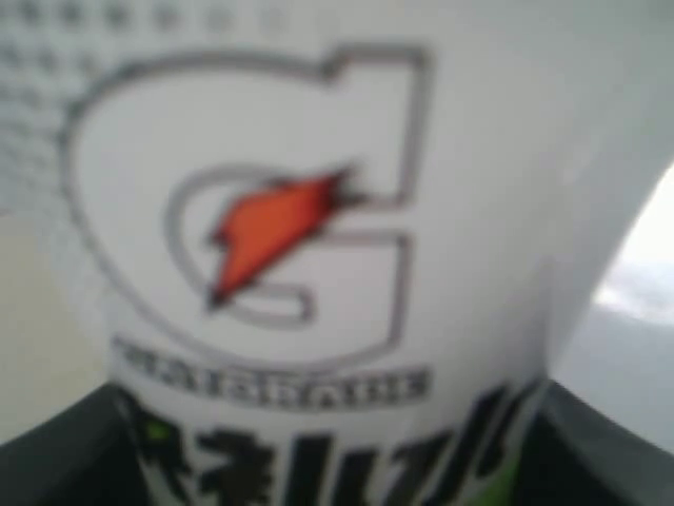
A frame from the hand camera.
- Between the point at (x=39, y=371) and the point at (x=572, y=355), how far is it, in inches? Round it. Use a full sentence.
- In the real scene, the point at (x=572, y=355) and the point at (x=39, y=371) are separated by 8 inches, point to point.
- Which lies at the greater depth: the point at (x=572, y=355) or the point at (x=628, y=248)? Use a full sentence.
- Of the two, the point at (x=572, y=355) and the point at (x=628, y=248), the farther is the point at (x=628, y=248).
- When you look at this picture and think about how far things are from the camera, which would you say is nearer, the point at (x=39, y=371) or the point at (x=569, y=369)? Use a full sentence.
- Of the point at (x=39, y=371) and the point at (x=569, y=369), the shallower in depth is the point at (x=569, y=369).
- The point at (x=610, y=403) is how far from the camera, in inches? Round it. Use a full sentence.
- From the look of it, the point at (x=610, y=403) is 6 inches from the camera.
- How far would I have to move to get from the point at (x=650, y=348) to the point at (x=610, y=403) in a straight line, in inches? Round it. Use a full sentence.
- Measured point to point, the point at (x=650, y=348) and the point at (x=610, y=403) are 1 inch apart.
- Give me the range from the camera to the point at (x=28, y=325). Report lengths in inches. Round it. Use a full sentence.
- In camera coordinates, the point at (x=28, y=325) has a depth of 9 inches.
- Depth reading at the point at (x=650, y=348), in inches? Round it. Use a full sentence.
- From the viewpoint of this photo, the point at (x=650, y=348) is 7 inches away.
